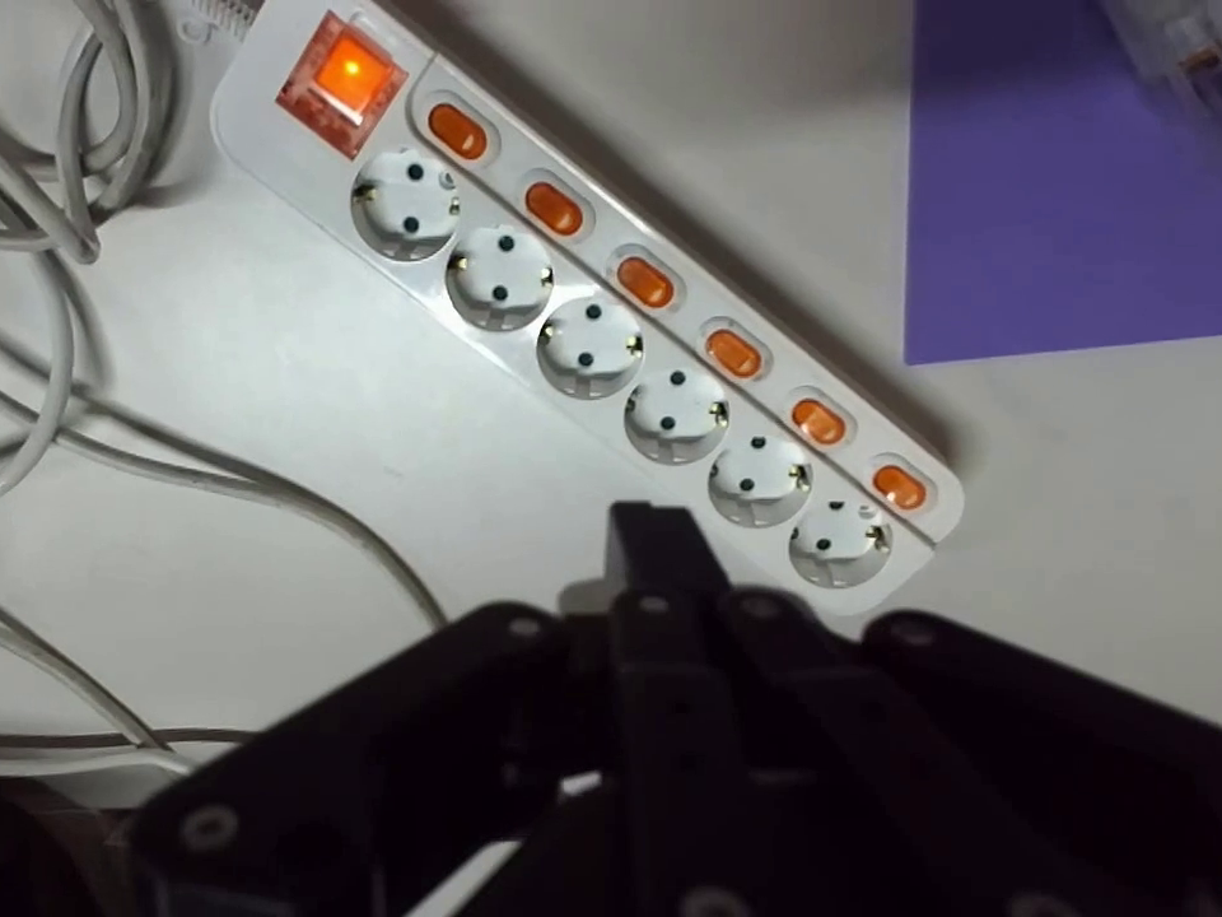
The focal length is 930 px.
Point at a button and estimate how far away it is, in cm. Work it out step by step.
Location: (462, 135)
Edges: (431, 110), (484, 152)
Apparent span = sqrt((484 - 431)^2 + (152 - 110)^2) = 68 px
True span: about 2.3 cm
Depth = focal length * true span / apparent span = 930 * 2.3 / 68 = 31.5 cm
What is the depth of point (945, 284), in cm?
35.9
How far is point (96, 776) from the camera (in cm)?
51.5
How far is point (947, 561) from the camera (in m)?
0.41
